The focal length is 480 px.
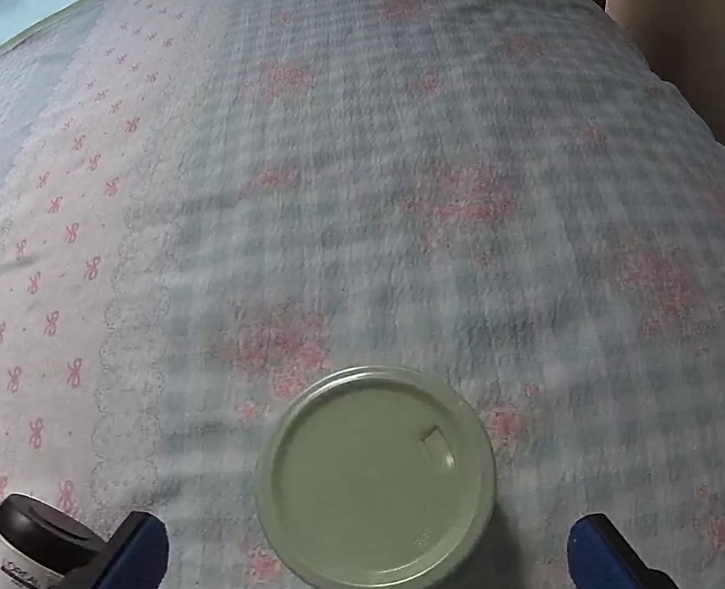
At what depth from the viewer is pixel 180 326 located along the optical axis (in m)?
0.206

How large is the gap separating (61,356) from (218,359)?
0.311 ft

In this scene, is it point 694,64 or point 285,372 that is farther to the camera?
point 694,64

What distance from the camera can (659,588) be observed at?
6.6cm

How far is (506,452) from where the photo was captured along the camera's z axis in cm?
15.7

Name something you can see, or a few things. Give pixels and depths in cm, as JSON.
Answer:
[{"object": "pale green-lidded jar", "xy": [376, 486], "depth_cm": 12.4}]

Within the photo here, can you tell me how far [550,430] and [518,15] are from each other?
12.65 inches

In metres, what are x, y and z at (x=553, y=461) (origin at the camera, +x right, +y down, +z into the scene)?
(0.069, 0.057, 0.153)

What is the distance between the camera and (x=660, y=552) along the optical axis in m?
0.128

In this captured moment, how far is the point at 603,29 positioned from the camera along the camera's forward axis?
0.325m

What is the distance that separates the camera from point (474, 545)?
0.362 feet

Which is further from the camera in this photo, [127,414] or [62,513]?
[127,414]

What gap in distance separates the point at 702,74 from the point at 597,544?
55.8 centimetres

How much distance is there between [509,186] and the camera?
0.715ft

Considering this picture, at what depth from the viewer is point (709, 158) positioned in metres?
0.233

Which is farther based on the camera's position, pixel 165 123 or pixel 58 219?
pixel 165 123

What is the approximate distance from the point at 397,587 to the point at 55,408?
0.186 m

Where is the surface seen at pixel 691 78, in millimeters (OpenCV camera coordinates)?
(378, -277, 422)
